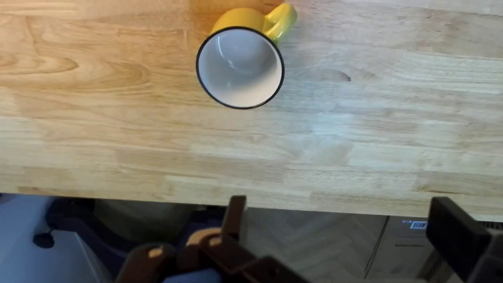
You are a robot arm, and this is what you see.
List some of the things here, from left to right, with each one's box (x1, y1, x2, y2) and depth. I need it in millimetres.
black office chair base: [34, 198, 225, 279]; 1433 mm
yellow mug: [196, 3, 297, 109]; 448 mm
cardboard box: [366, 216, 434, 280]; 1874 mm

